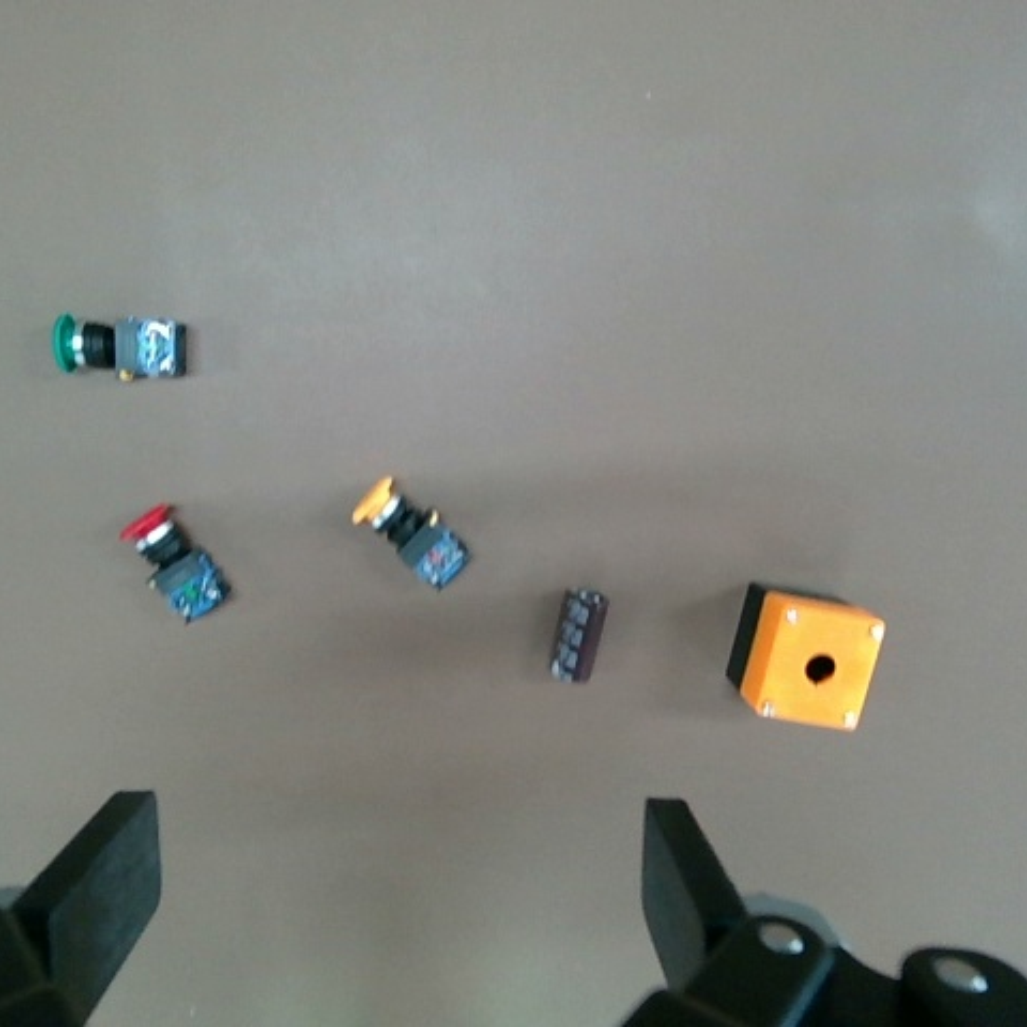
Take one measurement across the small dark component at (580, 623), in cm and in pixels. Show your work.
Real size ≈ 6.7 cm
Endpoints: (567, 681), (588, 589)
Size in the image = √((588 - 567)² + (681 - 589)²) = 94 px
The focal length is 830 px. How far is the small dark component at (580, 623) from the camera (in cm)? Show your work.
Depth = focal length × real size / size in the image = 830 × 6.7 / 94 = 59.2 cm
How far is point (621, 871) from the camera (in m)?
0.642
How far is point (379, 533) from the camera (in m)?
0.579
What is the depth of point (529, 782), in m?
0.626
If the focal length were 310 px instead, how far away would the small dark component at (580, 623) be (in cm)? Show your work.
Depth = focal length × real size / size in the image = 310 × 6.7 / 94 = 22.1 cm
